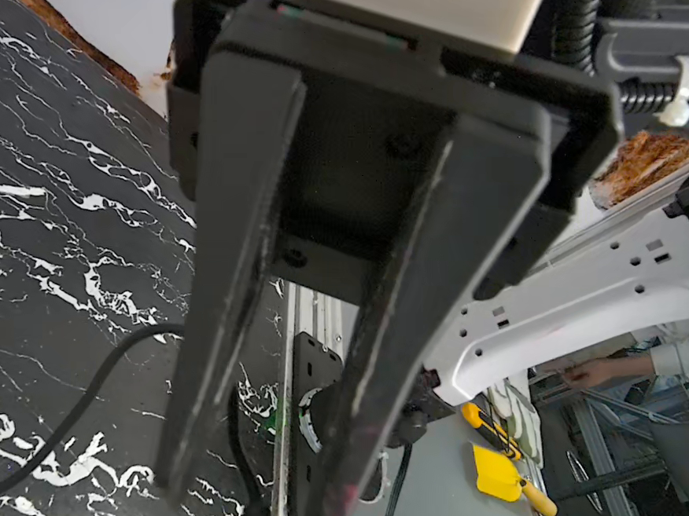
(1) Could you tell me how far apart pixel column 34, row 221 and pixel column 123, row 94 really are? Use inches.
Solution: 8.4 in.
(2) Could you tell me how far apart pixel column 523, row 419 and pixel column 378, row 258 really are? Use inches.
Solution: 31.9 in.
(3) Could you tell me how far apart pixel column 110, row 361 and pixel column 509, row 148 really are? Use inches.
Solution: 13.6 in.
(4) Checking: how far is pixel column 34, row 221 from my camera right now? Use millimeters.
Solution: 378 mm.
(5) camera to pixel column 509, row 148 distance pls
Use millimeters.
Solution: 103 mm.
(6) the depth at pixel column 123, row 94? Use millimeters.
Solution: 542 mm.
